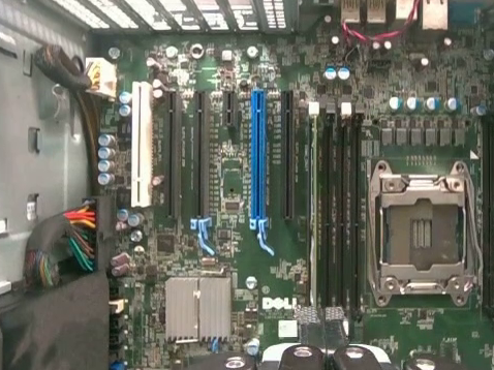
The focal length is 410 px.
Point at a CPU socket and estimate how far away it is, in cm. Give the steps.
Location: (422, 236)
Endpoints: (422, 175), (422, 294)
Apparent size = 294 - 175 = 119 px
True size: about 8.4 cm
Distance = focal length * true size / apparent size = 410 * 8.4 / 119 = 28.9 cm
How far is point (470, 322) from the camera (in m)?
0.292
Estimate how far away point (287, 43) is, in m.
0.297
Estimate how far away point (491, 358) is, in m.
0.292
